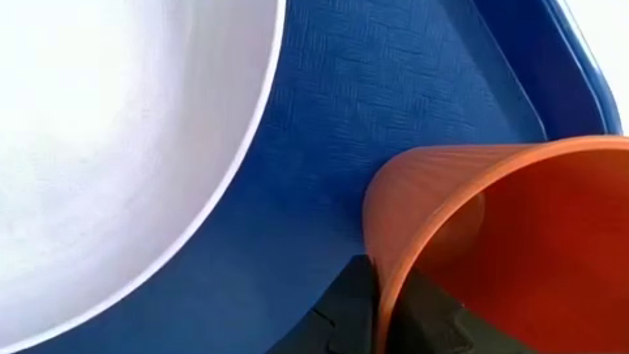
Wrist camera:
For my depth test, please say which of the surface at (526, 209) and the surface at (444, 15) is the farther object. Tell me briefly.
The surface at (444, 15), it's more distant.

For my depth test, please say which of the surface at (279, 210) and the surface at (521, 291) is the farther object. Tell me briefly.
Farther: the surface at (279, 210)

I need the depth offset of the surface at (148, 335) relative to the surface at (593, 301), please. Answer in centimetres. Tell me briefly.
Around 5.4 cm deeper.

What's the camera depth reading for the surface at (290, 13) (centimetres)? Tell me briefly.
16.8 cm, roughly.

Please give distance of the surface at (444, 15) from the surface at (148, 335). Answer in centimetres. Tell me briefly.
roughly 17.8 cm

